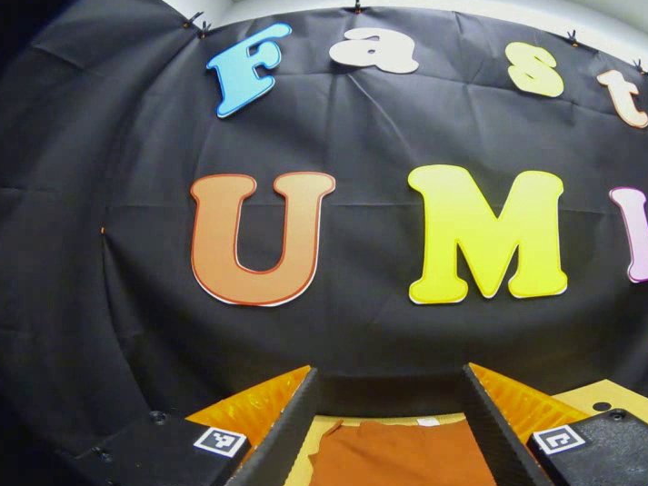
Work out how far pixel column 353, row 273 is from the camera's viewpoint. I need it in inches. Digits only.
21.1
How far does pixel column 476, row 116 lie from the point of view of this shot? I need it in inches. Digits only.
21.5
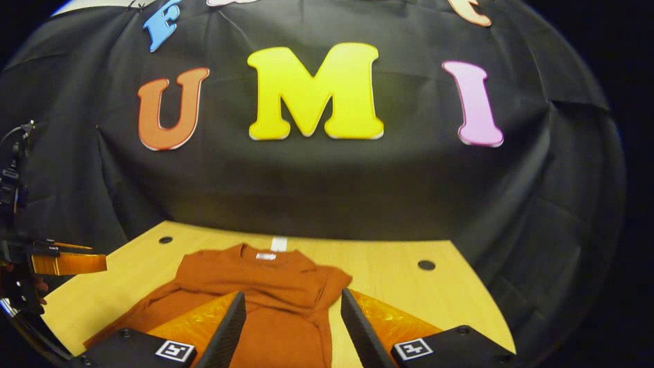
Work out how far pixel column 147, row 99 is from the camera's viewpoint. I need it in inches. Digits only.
20.4
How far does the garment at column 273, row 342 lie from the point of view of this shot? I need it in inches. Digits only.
10.5
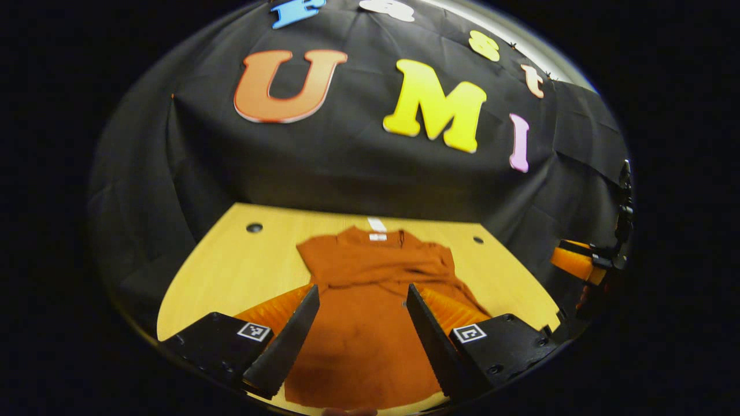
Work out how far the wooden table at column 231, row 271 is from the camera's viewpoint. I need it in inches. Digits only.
13.4
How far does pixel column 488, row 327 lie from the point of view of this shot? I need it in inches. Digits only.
2.4
